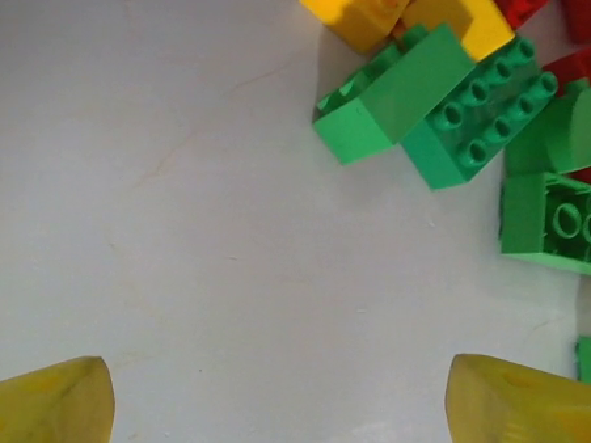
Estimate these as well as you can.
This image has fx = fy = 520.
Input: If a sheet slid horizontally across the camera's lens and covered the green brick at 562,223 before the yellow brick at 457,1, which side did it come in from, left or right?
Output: right
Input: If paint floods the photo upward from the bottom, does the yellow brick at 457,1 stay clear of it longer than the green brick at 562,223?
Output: yes
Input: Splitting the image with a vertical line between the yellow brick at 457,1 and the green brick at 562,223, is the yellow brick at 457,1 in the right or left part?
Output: left
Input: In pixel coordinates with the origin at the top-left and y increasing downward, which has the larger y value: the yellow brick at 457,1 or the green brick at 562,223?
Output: the green brick
